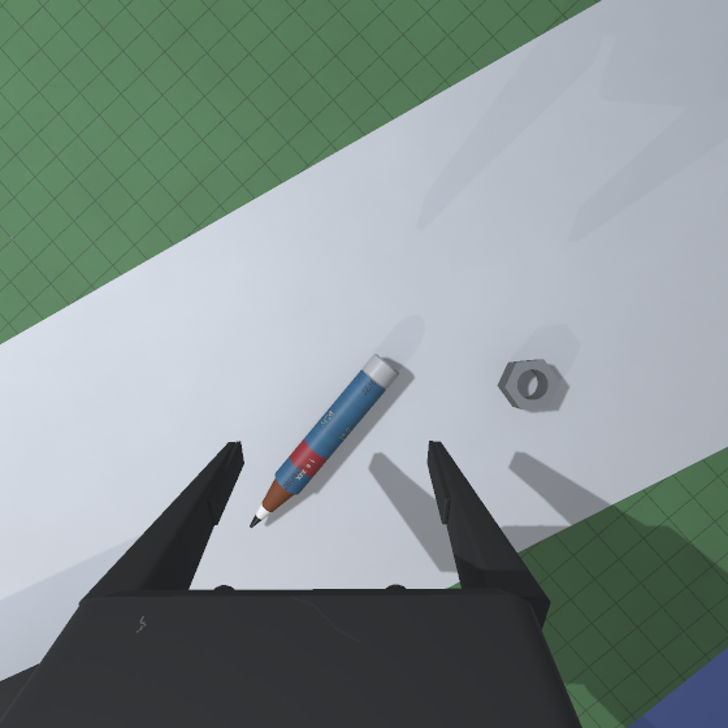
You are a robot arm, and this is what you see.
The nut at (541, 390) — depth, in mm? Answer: ~207 millimetres
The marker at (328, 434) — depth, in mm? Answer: ~202 millimetres
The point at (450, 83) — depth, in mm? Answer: ~215 millimetres
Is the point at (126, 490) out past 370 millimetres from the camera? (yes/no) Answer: no
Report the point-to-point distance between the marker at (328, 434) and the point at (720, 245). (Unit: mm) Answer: ~243 millimetres
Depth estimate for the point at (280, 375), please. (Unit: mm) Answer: ~221 millimetres
